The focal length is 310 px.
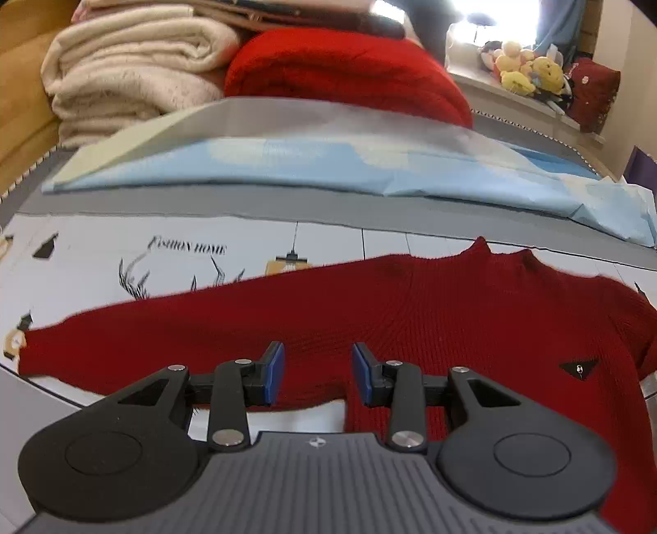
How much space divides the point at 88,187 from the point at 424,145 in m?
0.690

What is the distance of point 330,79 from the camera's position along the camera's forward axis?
480mm

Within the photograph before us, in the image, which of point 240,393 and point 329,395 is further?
point 329,395

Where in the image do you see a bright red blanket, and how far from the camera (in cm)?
(345, 70), 46.4 cm

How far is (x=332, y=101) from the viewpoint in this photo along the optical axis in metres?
0.517

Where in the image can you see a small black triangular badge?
(579, 366)

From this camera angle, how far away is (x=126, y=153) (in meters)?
0.463

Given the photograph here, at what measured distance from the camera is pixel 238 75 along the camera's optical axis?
0.467 m

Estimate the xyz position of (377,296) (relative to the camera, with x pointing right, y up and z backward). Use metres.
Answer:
(0.065, -0.025, -0.340)

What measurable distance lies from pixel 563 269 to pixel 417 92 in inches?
16.84

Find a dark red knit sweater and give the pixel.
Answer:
[411,312]

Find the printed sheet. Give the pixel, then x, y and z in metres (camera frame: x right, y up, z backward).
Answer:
[123, 255], at (-0.282, 0.028, -0.372)

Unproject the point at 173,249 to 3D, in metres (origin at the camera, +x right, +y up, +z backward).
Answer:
(-0.202, 0.035, -0.386)

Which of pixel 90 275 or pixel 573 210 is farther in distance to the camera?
pixel 573 210

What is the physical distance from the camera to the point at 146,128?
47.1 cm

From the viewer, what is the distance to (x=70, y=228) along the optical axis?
405 millimetres

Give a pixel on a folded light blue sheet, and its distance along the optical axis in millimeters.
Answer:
[329,164], 520 millimeters

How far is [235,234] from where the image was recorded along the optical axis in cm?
41.3

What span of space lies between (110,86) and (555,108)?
154.7 cm

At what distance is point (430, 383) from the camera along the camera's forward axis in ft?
0.308

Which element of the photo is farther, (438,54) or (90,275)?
(438,54)

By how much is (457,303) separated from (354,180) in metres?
0.275
